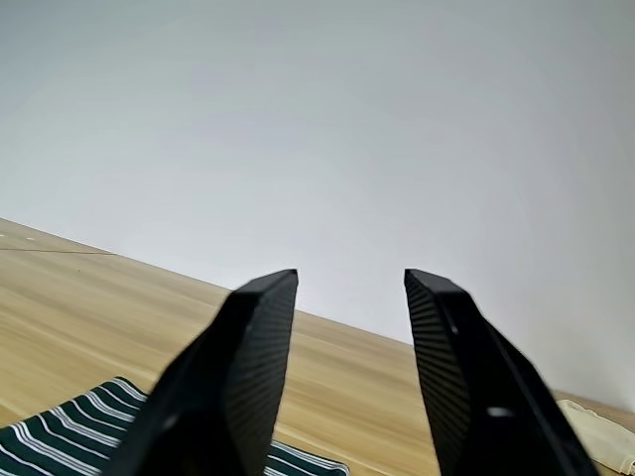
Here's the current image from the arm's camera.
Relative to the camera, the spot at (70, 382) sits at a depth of 0.321 meters.
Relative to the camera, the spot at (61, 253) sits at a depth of 0.708 meters.
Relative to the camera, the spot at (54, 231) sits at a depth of 0.776 meters.
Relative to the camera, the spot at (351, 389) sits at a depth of 0.450 meters.
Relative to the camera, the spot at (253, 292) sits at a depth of 0.072 meters.
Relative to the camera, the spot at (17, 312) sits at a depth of 0.420 meters.
